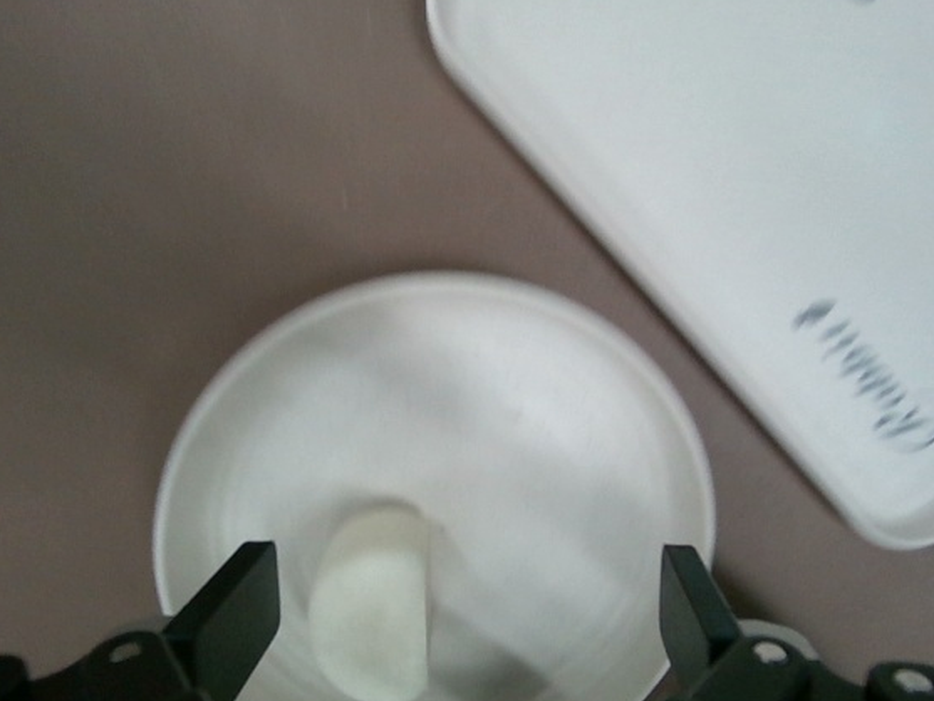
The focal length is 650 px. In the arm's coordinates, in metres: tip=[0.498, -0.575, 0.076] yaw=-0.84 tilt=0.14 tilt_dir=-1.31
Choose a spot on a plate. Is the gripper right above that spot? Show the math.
Plate: at (477, 401)
Spot straight below the gripper: (455, 470)
Offset right in the image ≈ 0.009 m
Offset up in the image ≈ 0.027 m
Image right, in the arm's axes = (cos(yaw), sin(yaw)) = (cos(-0.84), sin(-0.84)) = (0.667, -0.745)
Image up, in the arm's axes = (-sin(yaw), cos(yaw)) = (0.745, 0.667)
Move = offset right × image right + offset up × image up = 0.009 × (0.667, -0.745) + 0.027 × (0.745, 0.667) = (0.026, 0.011) m
New position = tip + move = (0.498, -0.575) + (0.026, 0.011) = (0.524, -0.564) m
Distance to move = √(0.026² + 0.011²) = 0.028 m
Lined up (within 0.02 m)? 0.028 ≥ 0.02, so no
